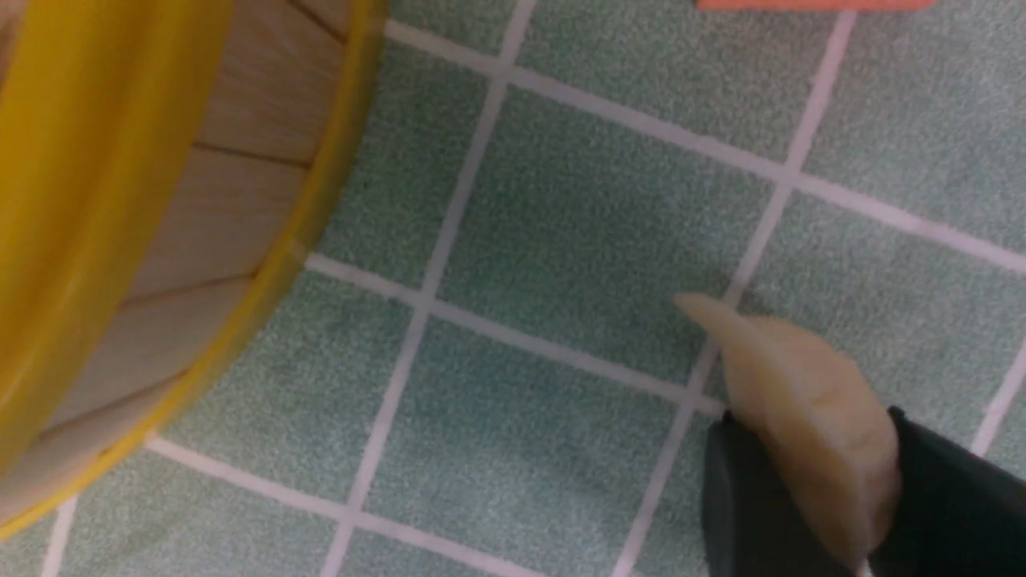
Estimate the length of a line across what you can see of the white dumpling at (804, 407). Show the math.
Physical size ~ 1.7 cm
Edges: (760, 438), (859, 371)
Size in pixels = sqrt((859 - 760)**2 + (438 - 371)**2) = 120 px
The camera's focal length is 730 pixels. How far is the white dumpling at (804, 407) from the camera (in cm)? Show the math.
Depth = focal length * physical size / size in pixels = 730 * 1.7 / 120 = 10.3 cm
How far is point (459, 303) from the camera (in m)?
0.122
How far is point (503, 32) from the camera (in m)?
0.117
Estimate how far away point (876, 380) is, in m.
0.124
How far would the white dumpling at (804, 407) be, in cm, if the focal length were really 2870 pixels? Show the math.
Depth = focal length * physical size / size in pixels = 2870 * 1.7 / 120 = 40.7 cm
